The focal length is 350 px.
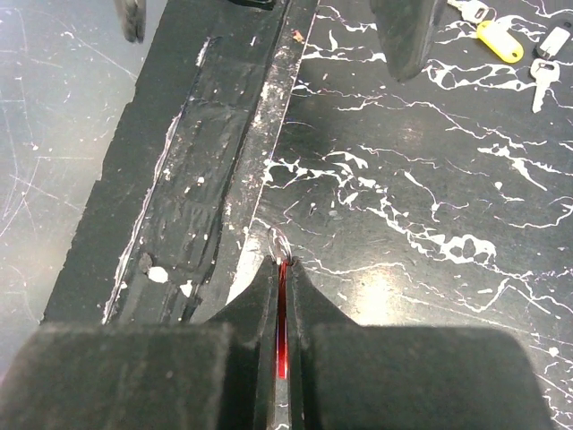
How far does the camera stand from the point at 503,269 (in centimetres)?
28.3

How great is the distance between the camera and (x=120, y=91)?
341 millimetres

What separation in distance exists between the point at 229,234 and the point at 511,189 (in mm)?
245

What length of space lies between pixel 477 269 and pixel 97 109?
0.375m

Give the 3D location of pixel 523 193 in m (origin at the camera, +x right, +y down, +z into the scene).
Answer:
(0.201, -0.022, 0.295)

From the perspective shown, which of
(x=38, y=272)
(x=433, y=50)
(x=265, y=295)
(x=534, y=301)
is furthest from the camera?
(x=433, y=50)

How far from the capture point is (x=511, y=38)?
1.052 feet

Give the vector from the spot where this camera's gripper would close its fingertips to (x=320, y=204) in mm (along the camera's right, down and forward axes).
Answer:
(30, -32, 155)

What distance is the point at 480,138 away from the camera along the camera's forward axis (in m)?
0.307

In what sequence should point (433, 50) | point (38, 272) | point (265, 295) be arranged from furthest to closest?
point (433, 50) → point (38, 272) → point (265, 295)

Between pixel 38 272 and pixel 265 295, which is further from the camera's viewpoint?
pixel 38 272

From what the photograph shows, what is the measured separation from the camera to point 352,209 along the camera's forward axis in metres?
0.302

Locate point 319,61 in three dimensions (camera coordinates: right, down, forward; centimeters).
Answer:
(3.1, -15.0, 33.4)

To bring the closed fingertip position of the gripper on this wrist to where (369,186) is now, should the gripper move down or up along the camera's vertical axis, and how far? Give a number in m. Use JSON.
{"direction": "up", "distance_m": 0.047}

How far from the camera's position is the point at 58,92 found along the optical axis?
346mm

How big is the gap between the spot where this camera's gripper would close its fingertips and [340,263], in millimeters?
152

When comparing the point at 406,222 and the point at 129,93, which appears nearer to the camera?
the point at 406,222

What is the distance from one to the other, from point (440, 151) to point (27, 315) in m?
0.388

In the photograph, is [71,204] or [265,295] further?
[71,204]

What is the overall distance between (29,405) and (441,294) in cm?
29.6

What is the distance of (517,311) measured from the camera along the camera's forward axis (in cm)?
27.6

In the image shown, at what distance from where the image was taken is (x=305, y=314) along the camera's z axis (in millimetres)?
85

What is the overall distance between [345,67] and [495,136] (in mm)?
149

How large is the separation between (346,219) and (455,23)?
22.0cm

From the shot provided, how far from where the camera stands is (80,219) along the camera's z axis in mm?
316

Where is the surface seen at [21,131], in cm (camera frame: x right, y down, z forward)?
(-26.0, -8.6, 34.0)

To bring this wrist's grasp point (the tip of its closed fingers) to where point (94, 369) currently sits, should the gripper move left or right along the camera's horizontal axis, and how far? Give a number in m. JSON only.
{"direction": "left", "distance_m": 0.016}
